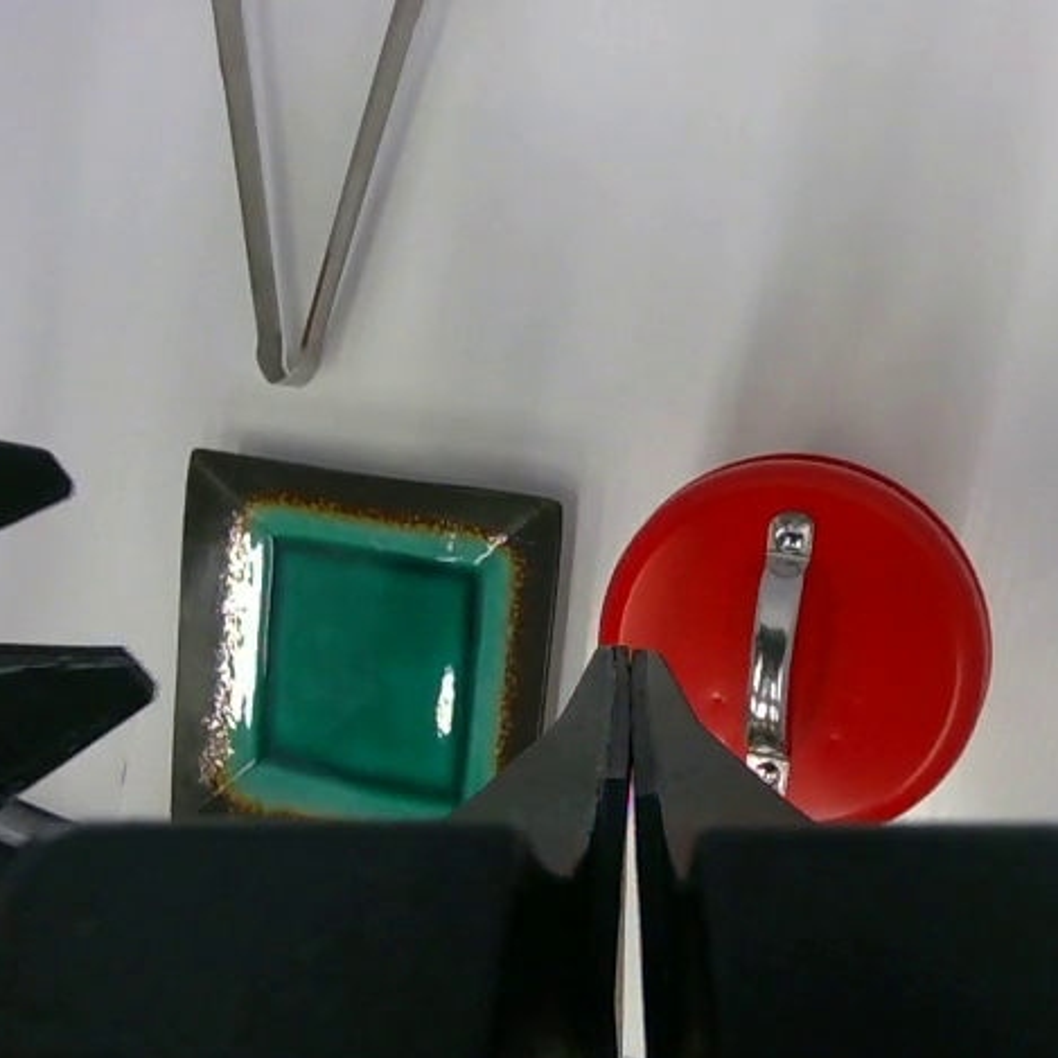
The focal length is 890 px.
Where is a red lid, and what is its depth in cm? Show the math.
Location: (894, 641)
Opposite edges: (673, 497), (965, 743)
Size in pixels = √((965 - 673)² + (743 - 497)²) = 382 px
Real size ≈ 10.0 cm
Distance = focal length · real size / size in pixels = 890 · 10.0 / 382 = 23.3 cm
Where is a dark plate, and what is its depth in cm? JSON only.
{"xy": [368, 614], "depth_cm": 44.6}
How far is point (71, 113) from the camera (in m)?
0.482
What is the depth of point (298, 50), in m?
0.441
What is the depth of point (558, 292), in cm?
41.5
